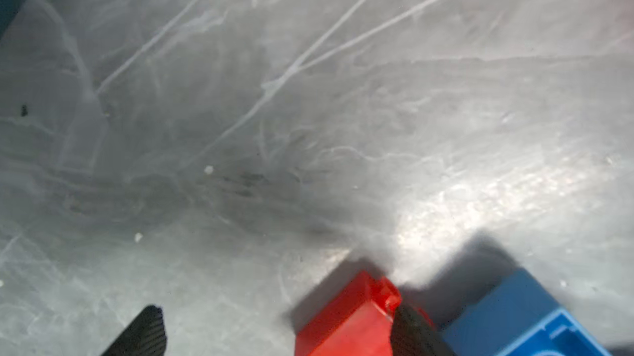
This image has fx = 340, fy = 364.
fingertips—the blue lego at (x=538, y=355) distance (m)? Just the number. 0.075
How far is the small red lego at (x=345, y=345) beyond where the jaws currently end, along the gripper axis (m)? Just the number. 0.008
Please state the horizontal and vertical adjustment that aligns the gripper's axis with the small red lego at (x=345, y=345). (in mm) right by 21, then down by 21
